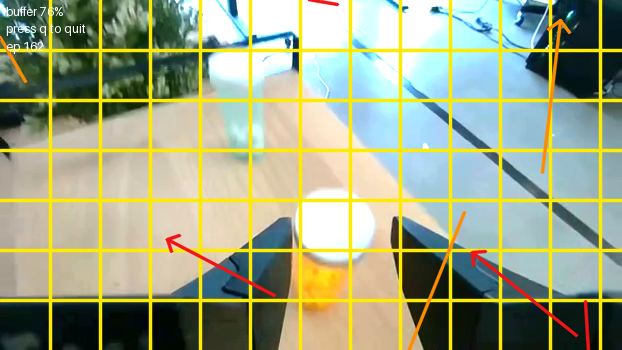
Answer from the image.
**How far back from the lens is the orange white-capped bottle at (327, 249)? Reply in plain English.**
Approximately 9.7 centimetres.

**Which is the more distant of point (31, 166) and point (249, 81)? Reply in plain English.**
It would be point (31, 166).

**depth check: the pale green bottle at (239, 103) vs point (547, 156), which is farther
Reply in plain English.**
Farther: point (547, 156)

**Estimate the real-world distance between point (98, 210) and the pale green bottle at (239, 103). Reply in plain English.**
Roughly 9.4 centimetres.

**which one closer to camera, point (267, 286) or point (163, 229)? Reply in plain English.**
Should be point (267, 286).

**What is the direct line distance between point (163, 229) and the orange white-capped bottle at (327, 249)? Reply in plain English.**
Best guess: 10.5 centimetres.

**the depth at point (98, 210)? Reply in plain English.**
16.6 centimetres or so.

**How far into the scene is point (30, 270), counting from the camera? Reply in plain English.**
Its depth is about 14.6 centimetres.

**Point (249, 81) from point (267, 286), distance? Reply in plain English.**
~11.3 centimetres

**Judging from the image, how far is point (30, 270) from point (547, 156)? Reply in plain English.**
Estimated: 206.3 centimetres.

